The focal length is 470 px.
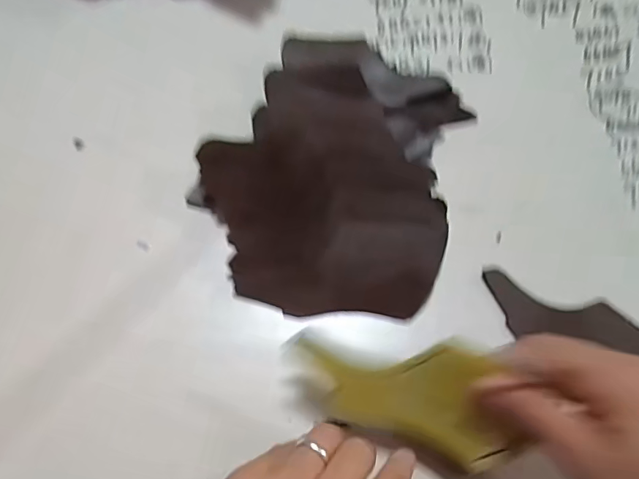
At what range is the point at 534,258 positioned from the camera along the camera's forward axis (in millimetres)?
364

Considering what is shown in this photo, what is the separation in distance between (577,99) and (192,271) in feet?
1.28

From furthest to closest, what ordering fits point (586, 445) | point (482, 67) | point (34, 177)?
point (482, 67) → point (34, 177) → point (586, 445)

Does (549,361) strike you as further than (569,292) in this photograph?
No

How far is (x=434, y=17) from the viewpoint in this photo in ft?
1.62

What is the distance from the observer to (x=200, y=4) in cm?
49.0

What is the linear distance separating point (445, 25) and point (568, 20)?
13.3cm

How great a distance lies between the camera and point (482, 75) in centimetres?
46.0

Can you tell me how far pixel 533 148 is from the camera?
0.42 meters

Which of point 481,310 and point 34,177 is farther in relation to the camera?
point 34,177

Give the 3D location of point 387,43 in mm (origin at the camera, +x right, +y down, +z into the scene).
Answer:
(70, -200, 475)

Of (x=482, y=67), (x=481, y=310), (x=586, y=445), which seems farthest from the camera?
(x=482, y=67)

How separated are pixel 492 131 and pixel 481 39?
12.1 centimetres

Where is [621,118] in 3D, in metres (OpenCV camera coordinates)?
(0.282, -0.113, 0.435)

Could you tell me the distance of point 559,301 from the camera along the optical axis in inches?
13.64

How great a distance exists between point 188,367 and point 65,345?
94mm

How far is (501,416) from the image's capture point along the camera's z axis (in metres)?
0.26

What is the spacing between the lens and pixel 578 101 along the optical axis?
44.5cm

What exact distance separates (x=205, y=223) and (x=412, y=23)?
0.31m

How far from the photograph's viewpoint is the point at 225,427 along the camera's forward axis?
314 millimetres

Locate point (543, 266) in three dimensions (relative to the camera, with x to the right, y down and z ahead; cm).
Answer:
(17.3, 2.1, 35.8)

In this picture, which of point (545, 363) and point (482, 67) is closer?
point (545, 363)

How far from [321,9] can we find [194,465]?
449 mm
